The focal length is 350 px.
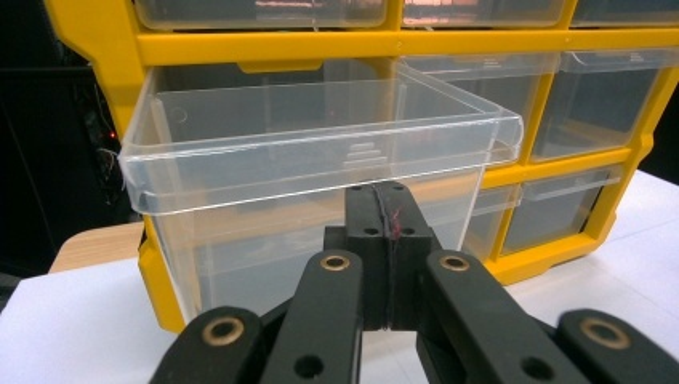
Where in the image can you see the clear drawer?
(321, 151)

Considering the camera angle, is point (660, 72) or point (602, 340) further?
point (660, 72)

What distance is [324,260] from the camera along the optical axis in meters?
0.08

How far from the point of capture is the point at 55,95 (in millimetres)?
925

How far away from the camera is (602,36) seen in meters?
0.23

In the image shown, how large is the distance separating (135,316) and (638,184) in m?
0.66

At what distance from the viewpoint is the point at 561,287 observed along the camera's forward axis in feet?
1.06

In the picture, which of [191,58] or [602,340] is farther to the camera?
[191,58]

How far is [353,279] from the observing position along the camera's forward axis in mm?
69

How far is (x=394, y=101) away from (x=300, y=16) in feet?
0.22

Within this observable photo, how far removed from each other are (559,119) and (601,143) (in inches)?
2.57

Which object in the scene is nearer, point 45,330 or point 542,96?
point 542,96

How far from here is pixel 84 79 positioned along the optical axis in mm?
856

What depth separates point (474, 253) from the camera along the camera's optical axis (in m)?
0.30

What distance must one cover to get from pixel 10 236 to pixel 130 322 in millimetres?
1111

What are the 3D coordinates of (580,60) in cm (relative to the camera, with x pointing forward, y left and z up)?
(22.5, -15.7, 8.7)

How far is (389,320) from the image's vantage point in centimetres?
8.7

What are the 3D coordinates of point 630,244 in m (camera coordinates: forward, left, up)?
(0.386, -0.325, -0.058)
